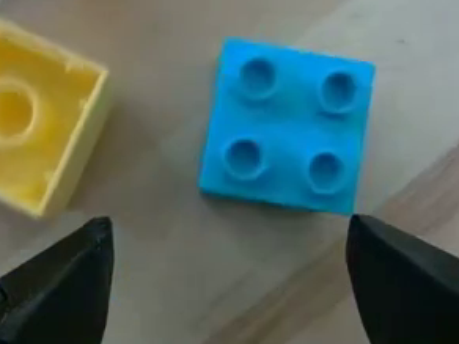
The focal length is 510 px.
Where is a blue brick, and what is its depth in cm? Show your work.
Position in the image: (294, 95)
Endpoints: (211, 114), (363, 140)
Apparent size = √((363 - 211)² + (140 - 114)²) = 154 px
Physical size ≈ 3.2 cm
Depth = focal length × physical size / apparent size = 510 × 3.2 / 154 = 10.6 cm
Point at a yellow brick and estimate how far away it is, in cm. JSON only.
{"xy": [11, 113], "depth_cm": 10.2}
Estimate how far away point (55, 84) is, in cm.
10.3
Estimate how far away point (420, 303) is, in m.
0.08
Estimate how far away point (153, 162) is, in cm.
12.1
